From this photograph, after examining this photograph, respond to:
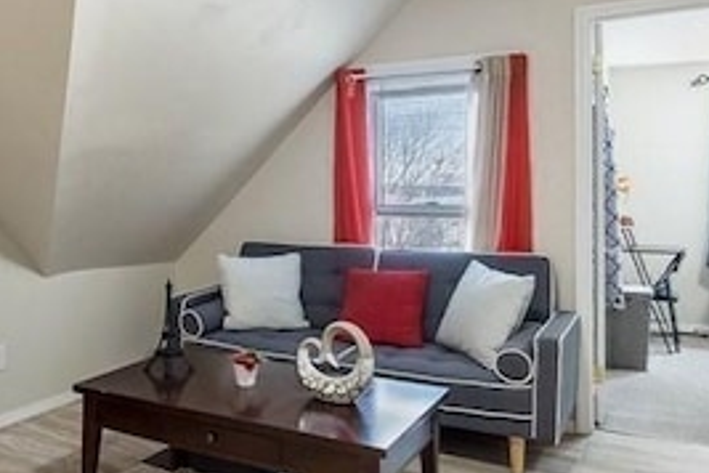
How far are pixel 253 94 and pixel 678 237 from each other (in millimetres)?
4804

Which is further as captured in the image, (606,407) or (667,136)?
(667,136)

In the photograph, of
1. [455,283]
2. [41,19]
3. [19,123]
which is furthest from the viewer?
[455,283]

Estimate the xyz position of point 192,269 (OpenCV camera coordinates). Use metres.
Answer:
(-1.07, 0.22, 4.83)

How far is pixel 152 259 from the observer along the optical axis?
15.1 feet

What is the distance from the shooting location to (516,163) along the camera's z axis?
4114 mm

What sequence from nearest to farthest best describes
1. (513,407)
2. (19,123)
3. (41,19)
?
(41,19), (19,123), (513,407)

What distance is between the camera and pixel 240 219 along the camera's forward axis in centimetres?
473

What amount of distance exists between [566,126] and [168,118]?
200 centimetres

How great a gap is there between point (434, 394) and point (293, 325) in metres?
1.28

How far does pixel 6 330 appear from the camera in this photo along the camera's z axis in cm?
352

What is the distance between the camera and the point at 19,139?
2838 millimetres

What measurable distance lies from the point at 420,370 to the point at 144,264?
1.94m

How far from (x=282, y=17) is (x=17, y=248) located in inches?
68.4

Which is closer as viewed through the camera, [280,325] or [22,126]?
[22,126]

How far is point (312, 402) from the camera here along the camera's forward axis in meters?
2.78

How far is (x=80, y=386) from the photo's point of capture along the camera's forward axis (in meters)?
2.78

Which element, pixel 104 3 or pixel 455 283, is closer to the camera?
pixel 104 3

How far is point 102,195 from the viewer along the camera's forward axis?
134 inches

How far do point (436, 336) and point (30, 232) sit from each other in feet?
6.68

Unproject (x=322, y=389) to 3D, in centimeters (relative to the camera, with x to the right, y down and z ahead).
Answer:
(-14, 54, 280)

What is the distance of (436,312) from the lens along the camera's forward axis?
403 centimetres

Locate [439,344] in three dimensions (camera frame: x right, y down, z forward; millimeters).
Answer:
(358, 501, 3858)
